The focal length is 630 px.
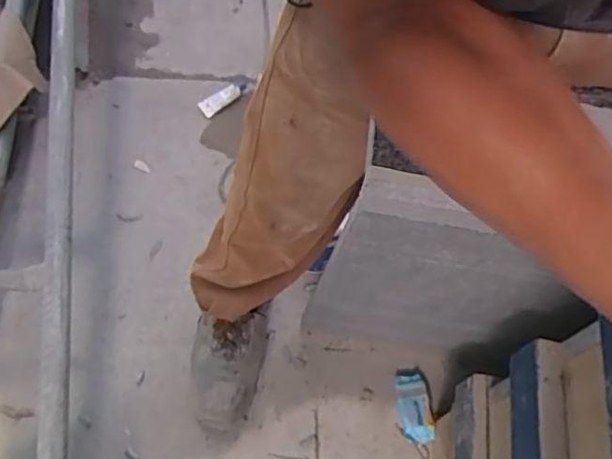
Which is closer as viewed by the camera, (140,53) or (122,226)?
(122,226)

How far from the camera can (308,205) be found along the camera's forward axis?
69.1cm

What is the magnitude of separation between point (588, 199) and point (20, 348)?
1017mm

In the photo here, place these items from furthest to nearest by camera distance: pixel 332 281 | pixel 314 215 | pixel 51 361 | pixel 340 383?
pixel 340 383 → pixel 51 361 → pixel 332 281 → pixel 314 215

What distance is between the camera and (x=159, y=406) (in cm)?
103.8

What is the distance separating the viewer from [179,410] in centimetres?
103.7

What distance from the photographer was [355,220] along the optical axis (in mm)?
587

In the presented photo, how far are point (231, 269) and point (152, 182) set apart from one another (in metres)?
0.394

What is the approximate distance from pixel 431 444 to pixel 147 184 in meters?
0.692

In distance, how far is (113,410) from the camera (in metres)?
1.034

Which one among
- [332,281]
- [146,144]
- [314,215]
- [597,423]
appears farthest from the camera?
[146,144]

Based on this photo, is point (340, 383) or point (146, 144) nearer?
point (340, 383)

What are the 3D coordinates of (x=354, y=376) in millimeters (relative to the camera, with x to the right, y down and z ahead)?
(82, 254, 1102)

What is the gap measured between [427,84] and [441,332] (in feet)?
2.302

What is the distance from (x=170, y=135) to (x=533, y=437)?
2.872 ft

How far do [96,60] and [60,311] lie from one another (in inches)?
23.00

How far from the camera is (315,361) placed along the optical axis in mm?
1102

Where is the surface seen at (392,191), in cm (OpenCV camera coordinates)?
(5.4, -2.4, 40.2)

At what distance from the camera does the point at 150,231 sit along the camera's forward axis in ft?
3.859

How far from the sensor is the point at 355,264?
0.708 m

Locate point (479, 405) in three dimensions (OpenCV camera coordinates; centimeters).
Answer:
(23.0, 23.4, 86.1)

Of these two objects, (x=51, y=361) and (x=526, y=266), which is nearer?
(x=526, y=266)

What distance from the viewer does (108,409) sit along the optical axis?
1035 mm
